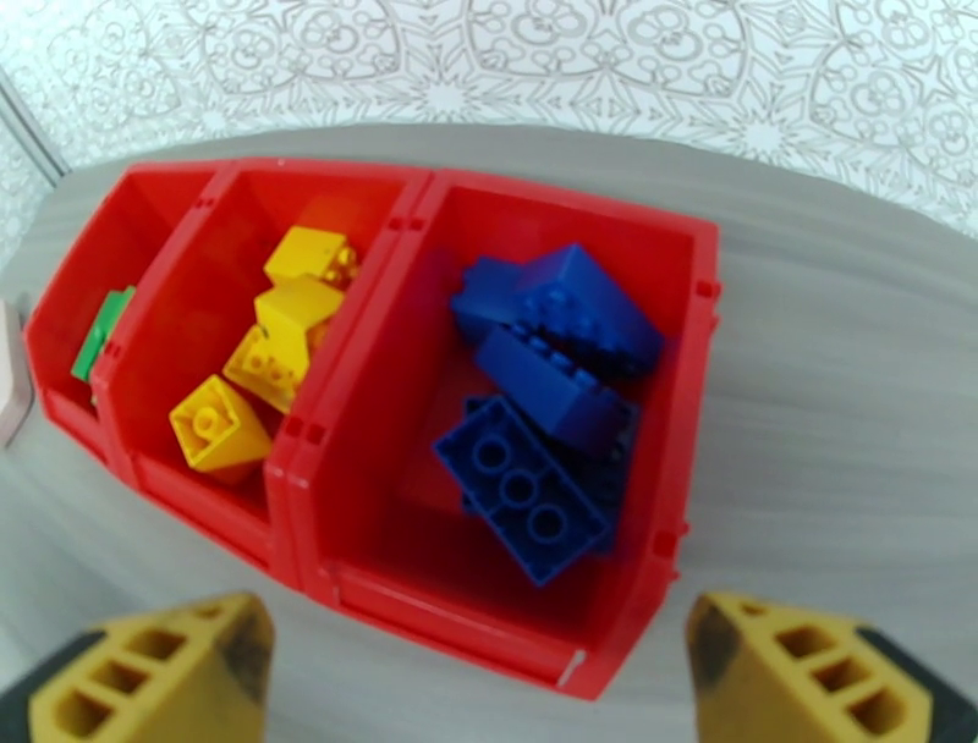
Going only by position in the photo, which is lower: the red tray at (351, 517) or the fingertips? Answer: the fingertips
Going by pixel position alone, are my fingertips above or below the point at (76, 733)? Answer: above
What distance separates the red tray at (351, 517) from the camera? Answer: 0.18 metres
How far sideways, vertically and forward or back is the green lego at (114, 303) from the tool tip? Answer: 0.25 metres to the left, then 0.01 metres up, then 0.20 metres forward
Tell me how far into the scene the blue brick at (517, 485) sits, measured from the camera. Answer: 0.18 metres
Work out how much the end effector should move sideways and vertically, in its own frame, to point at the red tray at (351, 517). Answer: 0.05 metres to the left, then 0.05 metres down
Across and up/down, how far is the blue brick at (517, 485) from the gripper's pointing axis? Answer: 0.01 metres to the right, then 0.03 metres down
